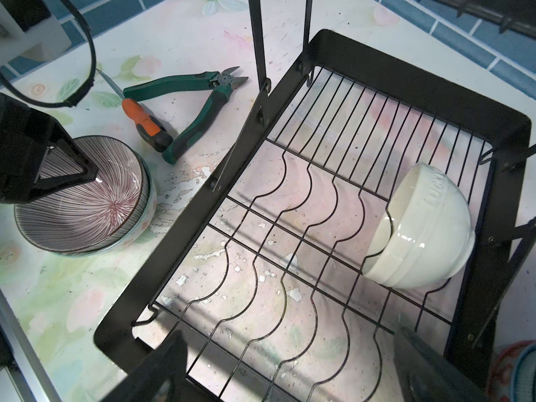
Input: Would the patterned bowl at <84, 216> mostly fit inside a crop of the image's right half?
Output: No.
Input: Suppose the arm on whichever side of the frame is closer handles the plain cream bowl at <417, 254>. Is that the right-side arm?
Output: Yes.
